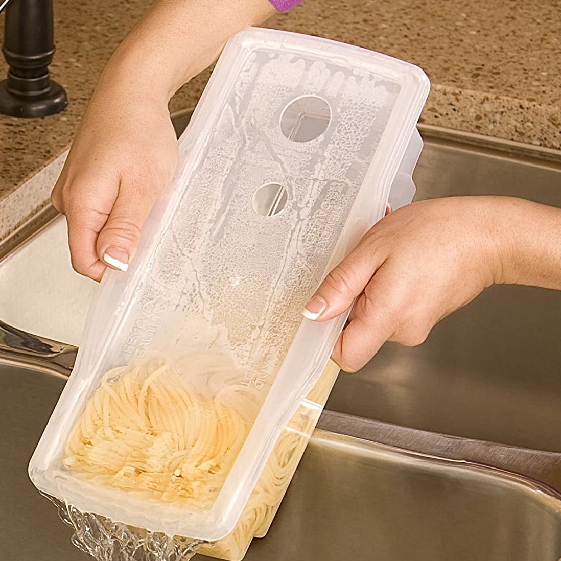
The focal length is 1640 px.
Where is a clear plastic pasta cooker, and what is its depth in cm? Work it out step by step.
Position in the image: (232, 293)
Edge pixels: (129, 522), (343, 44)
Size in pixels = √((343 − 129)² + (522 − 44)²) = 524 px
Actual size ≈ 29.0 cm
Distance from the camera = focal length × actual size ÷ size in pixels = 1640 × 29.0 ÷ 524 = 90.8 cm
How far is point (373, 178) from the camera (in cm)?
92.0
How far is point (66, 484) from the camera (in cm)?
83.0
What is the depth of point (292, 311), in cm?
89.9
